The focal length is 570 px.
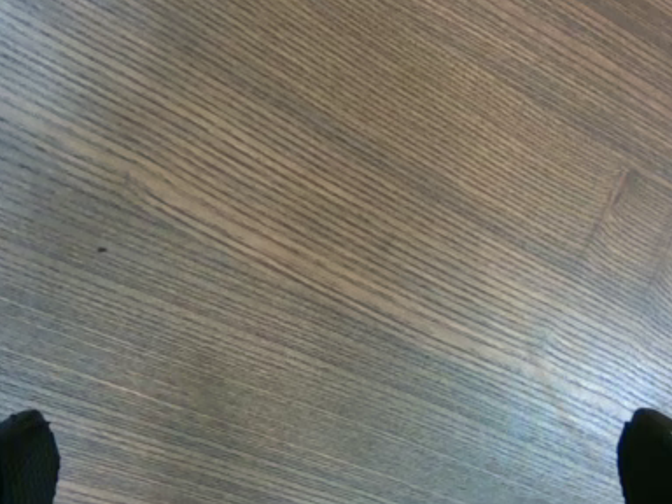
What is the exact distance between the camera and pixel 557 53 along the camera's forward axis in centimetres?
21.3

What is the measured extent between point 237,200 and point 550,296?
0.416 feet

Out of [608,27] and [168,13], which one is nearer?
[168,13]

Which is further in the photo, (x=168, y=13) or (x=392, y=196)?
(x=392, y=196)

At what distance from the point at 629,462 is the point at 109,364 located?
0.509 ft

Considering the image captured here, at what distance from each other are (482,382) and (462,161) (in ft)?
0.279

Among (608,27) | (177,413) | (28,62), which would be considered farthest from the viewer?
(608,27)

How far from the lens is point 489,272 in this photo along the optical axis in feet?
0.709

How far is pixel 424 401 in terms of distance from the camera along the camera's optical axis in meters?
0.215

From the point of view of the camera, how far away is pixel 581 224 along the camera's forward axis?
22.3 cm

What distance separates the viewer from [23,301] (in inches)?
7.09

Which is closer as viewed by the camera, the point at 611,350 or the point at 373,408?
the point at 373,408

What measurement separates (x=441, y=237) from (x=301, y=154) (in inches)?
2.36

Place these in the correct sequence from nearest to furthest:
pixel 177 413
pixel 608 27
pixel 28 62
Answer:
pixel 28 62 < pixel 177 413 < pixel 608 27

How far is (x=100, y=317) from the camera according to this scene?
18.6 centimetres

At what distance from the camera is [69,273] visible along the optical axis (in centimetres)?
18.2

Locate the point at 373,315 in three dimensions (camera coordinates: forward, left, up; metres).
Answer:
(0.207, -0.014, -0.023)

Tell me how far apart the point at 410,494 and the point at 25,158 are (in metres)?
0.180

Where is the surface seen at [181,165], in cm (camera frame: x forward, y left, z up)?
(18.7, 5.1, 2.8)

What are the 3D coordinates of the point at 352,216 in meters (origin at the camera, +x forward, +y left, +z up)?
(0.202, -0.006, 0.013)

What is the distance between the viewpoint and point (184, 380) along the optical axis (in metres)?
0.194

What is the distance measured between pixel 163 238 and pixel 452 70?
0.118 meters

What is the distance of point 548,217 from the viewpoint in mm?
219
